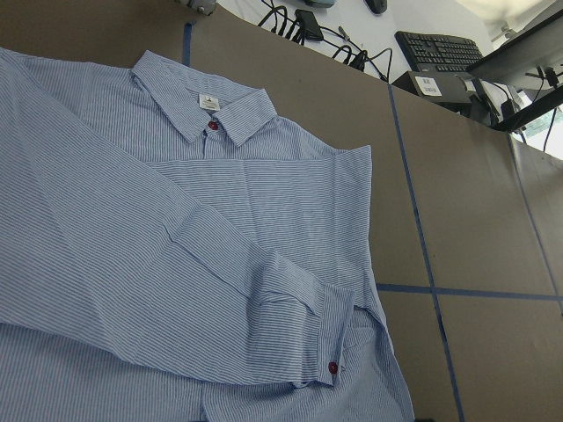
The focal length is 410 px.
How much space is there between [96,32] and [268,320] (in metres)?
0.379

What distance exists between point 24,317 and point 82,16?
1.125 ft

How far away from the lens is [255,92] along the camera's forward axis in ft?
1.845

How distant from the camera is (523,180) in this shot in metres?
0.965

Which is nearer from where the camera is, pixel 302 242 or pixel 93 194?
pixel 93 194

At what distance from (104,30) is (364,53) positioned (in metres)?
0.530

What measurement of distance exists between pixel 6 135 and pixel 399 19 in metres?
1.088

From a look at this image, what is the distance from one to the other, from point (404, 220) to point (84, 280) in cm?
48.0

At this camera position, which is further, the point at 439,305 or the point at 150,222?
the point at 439,305

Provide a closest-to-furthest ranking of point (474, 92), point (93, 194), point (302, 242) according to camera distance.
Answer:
point (93, 194), point (302, 242), point (474, 92)

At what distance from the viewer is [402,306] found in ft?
1.896

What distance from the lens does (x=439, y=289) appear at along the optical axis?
637 millimetres

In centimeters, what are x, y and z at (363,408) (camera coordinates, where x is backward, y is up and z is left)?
(-48.1, -22.9, -9.6)

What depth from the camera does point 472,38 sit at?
1.418 meters

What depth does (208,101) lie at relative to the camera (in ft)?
1.699

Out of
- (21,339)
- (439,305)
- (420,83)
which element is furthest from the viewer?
(420,83)

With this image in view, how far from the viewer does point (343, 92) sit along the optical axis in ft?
2.273

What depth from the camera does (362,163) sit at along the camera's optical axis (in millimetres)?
577

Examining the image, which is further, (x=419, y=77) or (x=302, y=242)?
(x=419, y=77)

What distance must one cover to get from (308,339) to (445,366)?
24.6cm

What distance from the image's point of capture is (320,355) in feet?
1.505

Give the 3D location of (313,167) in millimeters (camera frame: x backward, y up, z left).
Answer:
(-575, 65, -44)

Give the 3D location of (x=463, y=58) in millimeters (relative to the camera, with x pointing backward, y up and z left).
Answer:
(-1245, 473, -552)
